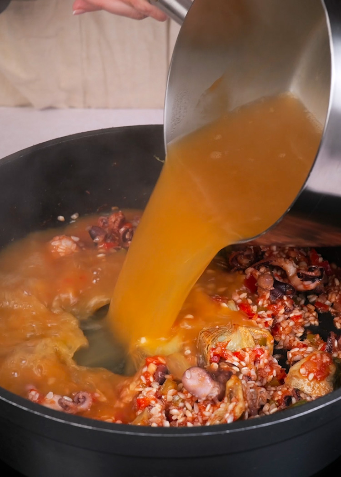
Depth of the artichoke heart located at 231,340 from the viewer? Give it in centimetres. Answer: roughly 54.4 cm
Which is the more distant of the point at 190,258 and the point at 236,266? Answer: the point at 236,266
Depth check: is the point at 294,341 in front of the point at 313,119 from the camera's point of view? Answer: no
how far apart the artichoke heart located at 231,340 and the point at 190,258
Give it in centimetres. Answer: roughly 6.1 cm
